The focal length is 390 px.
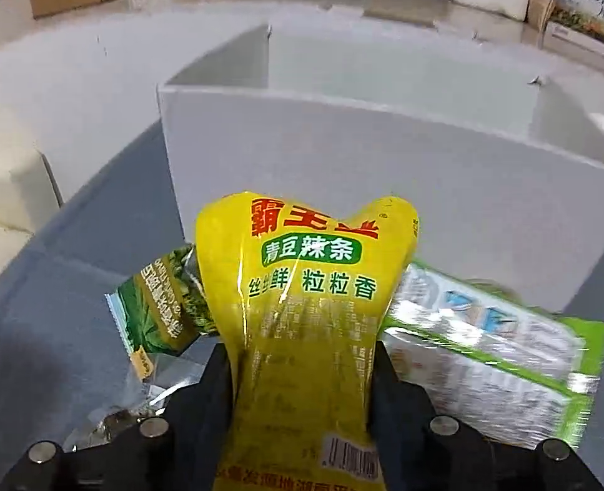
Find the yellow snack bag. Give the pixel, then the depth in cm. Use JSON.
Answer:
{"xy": [303, 355], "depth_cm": 10.6}

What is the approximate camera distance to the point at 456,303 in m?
0.174

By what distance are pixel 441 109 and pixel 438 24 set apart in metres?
0.141

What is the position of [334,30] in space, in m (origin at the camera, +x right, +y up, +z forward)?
(0.032, 0.208, 0.329)

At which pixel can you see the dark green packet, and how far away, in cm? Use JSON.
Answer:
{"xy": [159, 305], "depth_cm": 20.8}

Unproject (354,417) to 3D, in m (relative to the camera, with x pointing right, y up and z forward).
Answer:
(0.015, -0.047, 0.098)

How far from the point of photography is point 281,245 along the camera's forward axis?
125 millimetres

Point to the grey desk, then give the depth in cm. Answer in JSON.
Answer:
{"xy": [9, 323], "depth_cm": 20.9}

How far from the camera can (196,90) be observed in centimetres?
18.8

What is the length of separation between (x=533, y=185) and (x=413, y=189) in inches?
2.65

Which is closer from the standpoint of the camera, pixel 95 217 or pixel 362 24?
pixel 95 217

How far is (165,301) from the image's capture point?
0.205 metres

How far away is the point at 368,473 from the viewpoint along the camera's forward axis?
92 mm

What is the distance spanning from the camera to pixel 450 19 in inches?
16.97

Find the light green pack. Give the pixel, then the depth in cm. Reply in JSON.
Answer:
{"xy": [490, 355], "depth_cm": 15.9}

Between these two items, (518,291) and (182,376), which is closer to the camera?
(182,376)

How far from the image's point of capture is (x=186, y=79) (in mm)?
219

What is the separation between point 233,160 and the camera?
213 millimetres

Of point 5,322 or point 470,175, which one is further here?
point 5,322

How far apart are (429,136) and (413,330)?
0.094 metres
